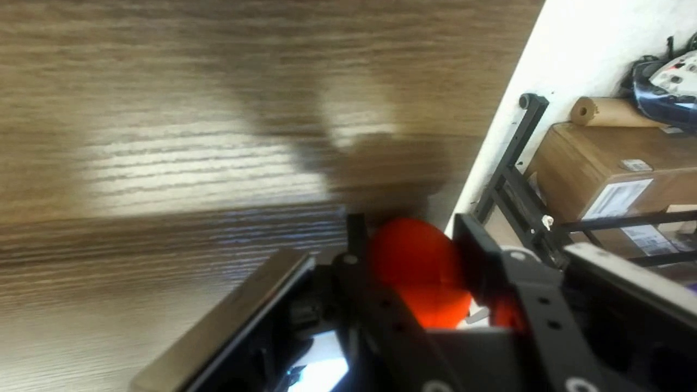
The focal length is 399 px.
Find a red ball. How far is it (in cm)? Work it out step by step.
Position in the image: (414, 256)
Edge pixels: (383, 225), (466, 315)
Apparent size = √((466 - 383)² + (315 - 225)²) = 122 px
Actual size ≈ 4.8 cm
Distance from the camera = focal length × actual size / apparent size = 399 × 4.8 / 122 = 15.7 cm
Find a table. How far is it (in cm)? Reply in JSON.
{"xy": [136, 82], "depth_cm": 11.0}
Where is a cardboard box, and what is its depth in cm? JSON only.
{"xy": [582, 163], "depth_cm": 96.9}
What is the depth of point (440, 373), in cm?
7.1
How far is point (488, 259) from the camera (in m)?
0.132
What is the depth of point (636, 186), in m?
0.981
